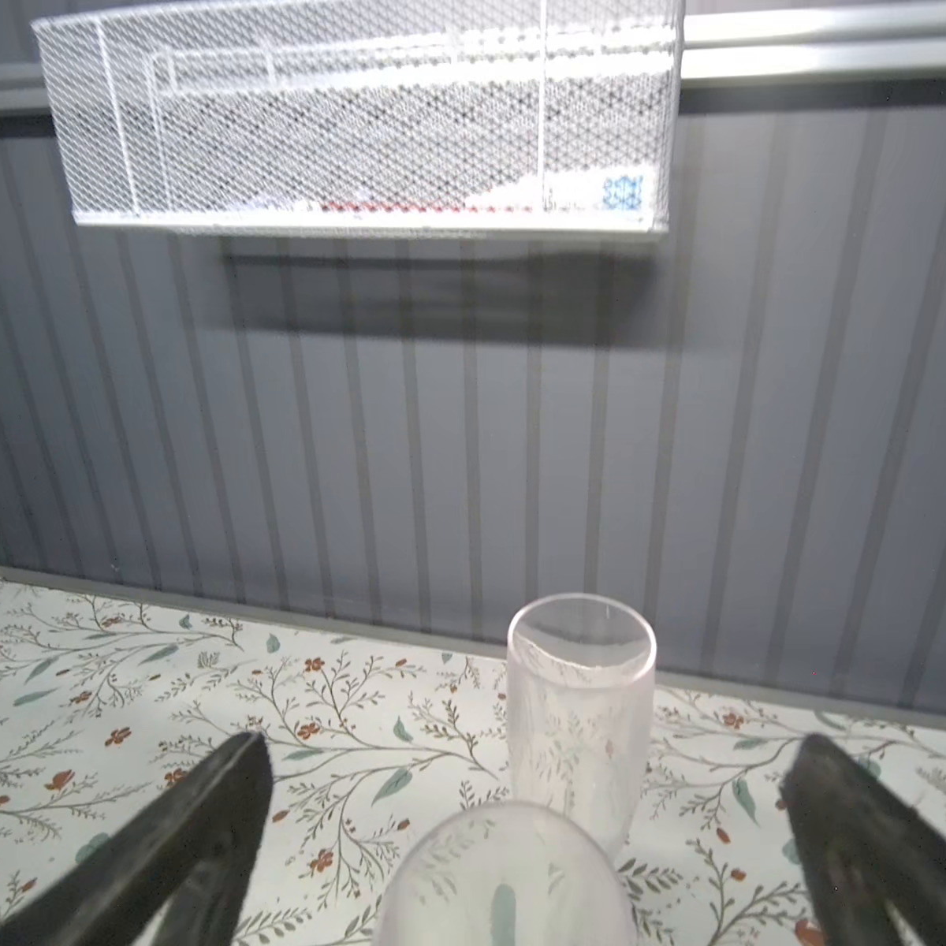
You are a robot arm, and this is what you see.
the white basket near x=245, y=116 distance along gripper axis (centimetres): 31
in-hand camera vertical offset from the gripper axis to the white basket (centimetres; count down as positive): -12
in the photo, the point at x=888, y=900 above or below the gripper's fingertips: below
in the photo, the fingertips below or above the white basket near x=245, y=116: below
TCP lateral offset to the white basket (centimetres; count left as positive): 17
